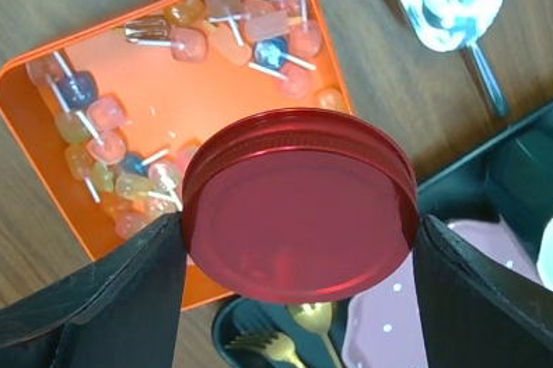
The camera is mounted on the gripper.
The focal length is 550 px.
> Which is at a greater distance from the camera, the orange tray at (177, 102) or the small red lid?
orange tray
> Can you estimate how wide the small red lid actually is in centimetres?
5.9
